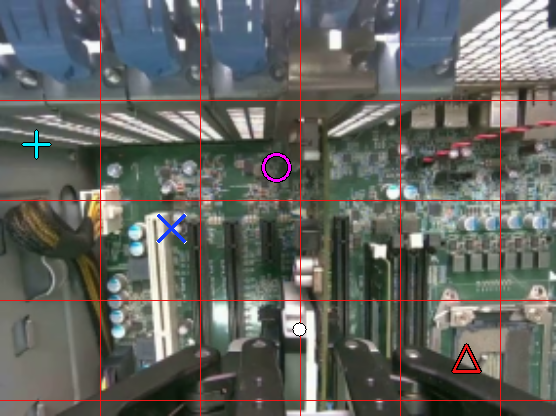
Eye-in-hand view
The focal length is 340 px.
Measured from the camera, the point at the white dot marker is 5 in away.
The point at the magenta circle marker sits 8 in from the camera.
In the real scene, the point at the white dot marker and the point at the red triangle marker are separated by 6 in, point to point.
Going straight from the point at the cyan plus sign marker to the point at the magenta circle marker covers 5 in.
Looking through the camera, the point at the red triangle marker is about 8 in away.
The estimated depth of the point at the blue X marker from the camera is 7 in.
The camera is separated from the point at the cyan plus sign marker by 6 in.
